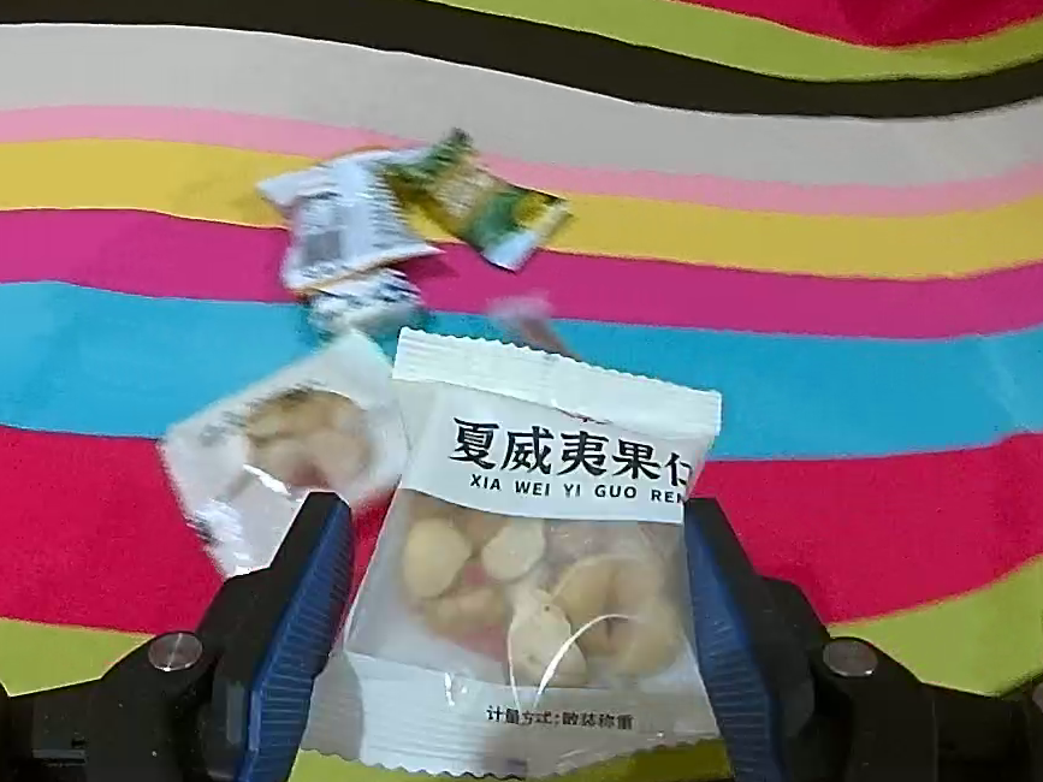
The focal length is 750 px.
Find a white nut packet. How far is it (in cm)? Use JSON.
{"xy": [519, 620], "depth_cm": 10.3}
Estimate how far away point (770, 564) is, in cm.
22.9
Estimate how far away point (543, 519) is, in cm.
11.7
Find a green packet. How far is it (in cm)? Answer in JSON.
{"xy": [498, 218], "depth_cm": 31.5}
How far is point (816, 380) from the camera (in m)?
0.30
